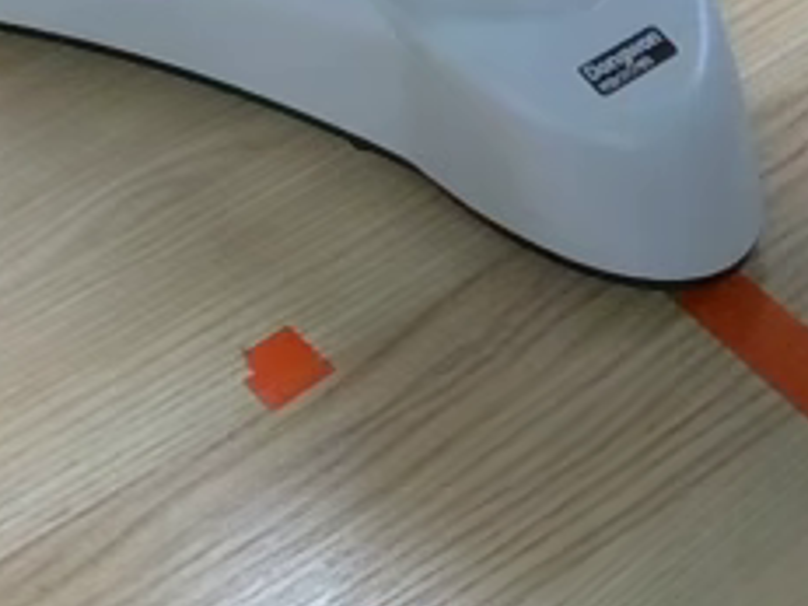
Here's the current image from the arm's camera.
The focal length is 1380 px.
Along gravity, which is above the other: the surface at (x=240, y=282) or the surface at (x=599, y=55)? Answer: The surface at (x=599, y=55)
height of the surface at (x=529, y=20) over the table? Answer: ~62 mm
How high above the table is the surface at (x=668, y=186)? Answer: ~36 mm
